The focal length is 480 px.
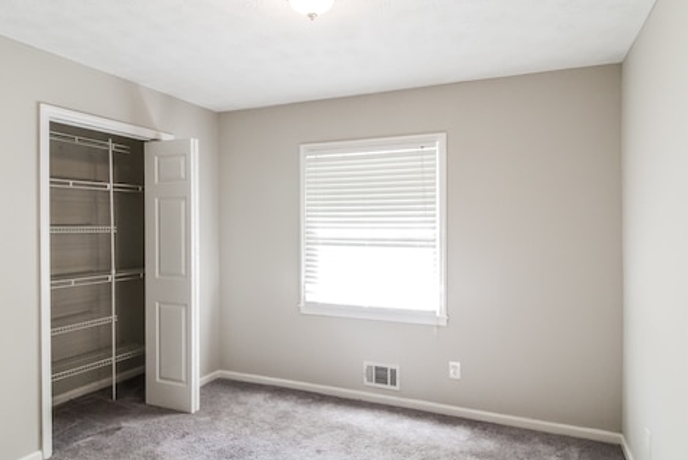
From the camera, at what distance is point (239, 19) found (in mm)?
2573

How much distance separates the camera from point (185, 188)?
365 centimetres

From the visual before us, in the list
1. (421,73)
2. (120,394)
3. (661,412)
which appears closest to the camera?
(661,412)

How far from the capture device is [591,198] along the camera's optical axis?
3.23m

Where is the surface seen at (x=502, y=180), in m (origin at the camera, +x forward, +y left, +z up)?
(3.48, -1.13, 0.35)

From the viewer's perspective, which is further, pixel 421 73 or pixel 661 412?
pixel 421 73

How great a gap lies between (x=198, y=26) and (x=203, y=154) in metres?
1.82

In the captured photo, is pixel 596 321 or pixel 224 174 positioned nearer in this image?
pixel 596 321

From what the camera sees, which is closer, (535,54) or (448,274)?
(535,54)

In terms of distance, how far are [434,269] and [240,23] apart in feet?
7.11

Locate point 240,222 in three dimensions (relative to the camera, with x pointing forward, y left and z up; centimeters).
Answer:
(444, 96, 7)

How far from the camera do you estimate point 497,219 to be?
11.4 feet

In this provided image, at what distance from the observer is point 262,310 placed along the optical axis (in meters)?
4.34

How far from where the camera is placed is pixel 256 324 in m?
4.36

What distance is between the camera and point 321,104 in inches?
162

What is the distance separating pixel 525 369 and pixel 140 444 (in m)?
2.66

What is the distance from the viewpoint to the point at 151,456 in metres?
2.91

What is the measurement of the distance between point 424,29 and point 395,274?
1.84 m

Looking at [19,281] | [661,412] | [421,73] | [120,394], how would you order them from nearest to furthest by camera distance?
[661,412] → [19,281] → [421,73] → [120,394]

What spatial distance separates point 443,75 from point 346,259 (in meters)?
1.60

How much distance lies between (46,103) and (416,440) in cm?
319

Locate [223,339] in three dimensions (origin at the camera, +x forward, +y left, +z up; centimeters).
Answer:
(452, 115, -104)

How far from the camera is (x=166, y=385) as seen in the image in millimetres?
3710
